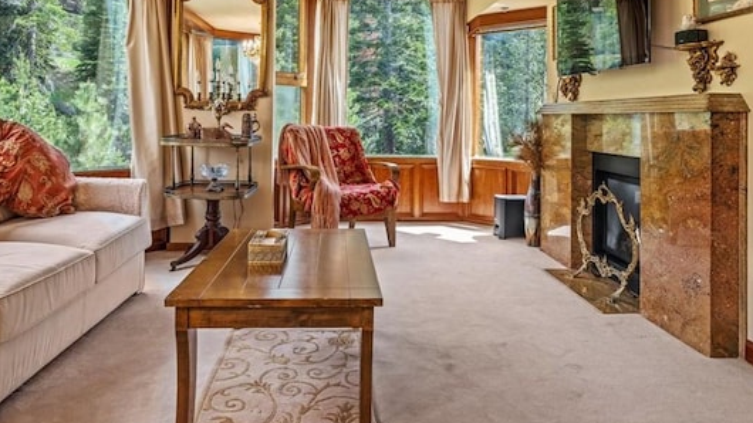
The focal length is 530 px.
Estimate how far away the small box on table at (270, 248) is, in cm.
200.0
